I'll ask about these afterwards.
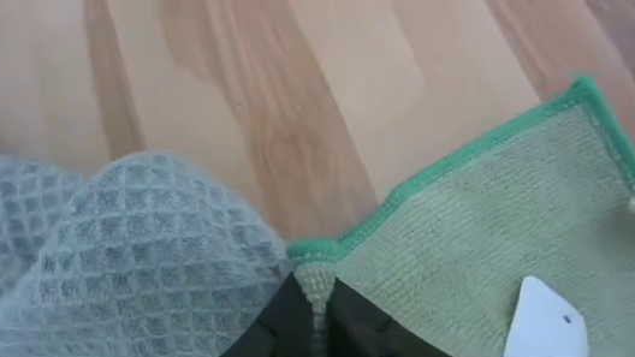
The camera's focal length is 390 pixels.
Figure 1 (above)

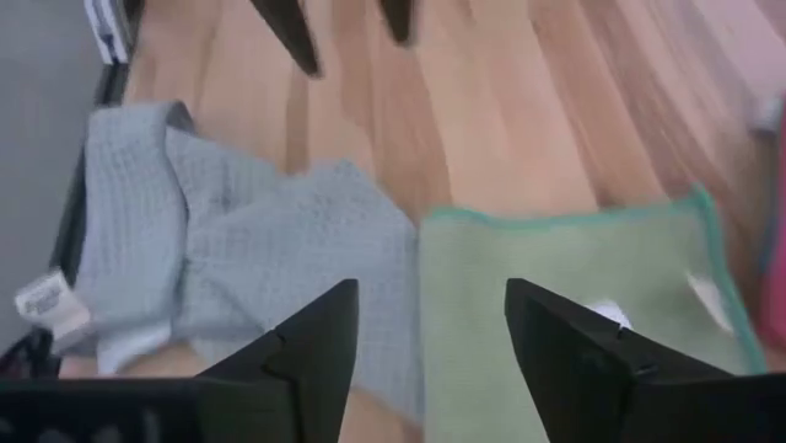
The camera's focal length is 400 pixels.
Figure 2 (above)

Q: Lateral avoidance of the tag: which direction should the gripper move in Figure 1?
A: left
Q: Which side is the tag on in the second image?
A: left
